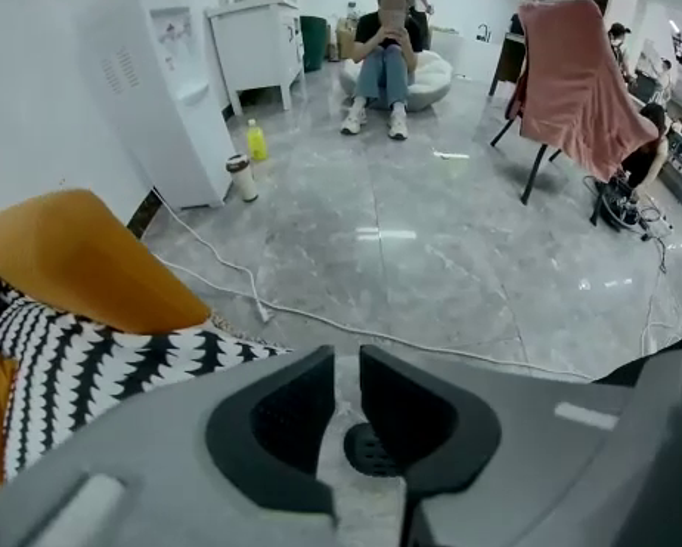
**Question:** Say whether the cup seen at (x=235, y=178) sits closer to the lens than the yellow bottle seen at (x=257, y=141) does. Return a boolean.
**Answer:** true

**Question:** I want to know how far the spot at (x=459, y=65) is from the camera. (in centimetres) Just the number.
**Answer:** 238.3

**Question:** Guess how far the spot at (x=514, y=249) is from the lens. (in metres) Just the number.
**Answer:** 0.755

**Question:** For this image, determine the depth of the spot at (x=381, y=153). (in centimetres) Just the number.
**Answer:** 108.7

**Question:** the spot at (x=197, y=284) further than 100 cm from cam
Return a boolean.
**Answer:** false

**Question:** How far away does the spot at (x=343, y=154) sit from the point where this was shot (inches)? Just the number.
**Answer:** 42.3

